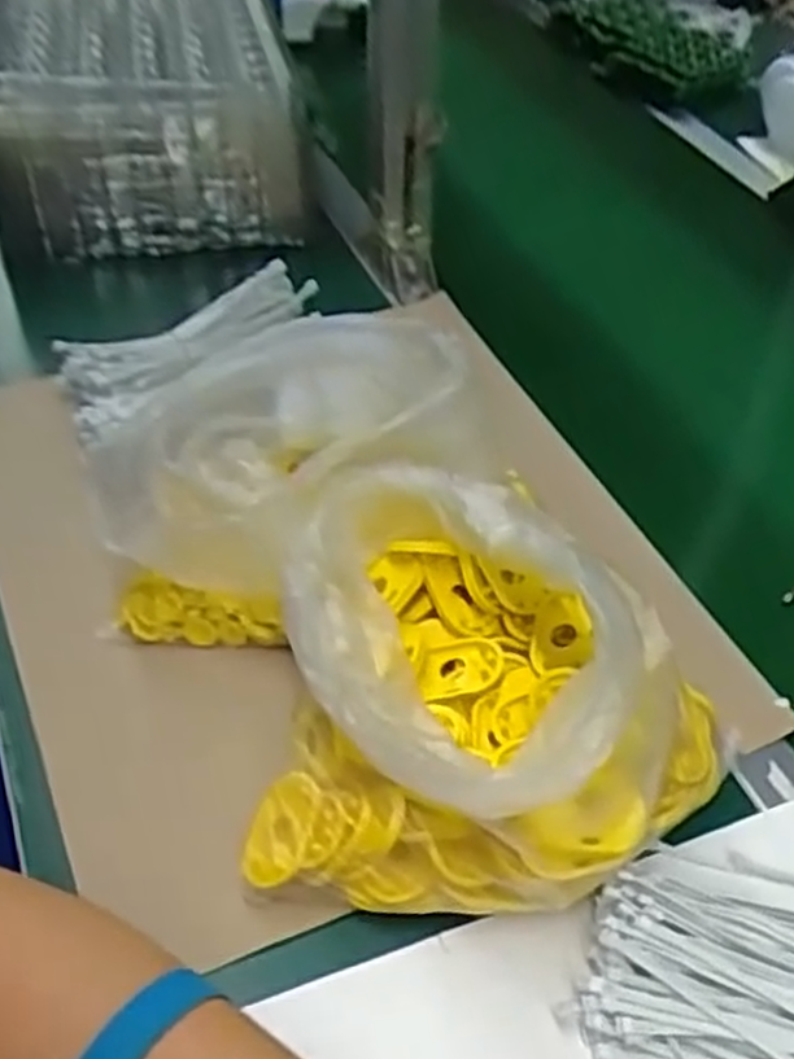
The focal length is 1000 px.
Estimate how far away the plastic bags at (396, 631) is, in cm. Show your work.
Edges: (463, 377), (463, 913)
True size: about 27.5 cm
Apparent size = 913 - 377 = 536 px
Distance = focal length * true size / apparent size = 1000 * 27.5 / 536 = 51.3 cm
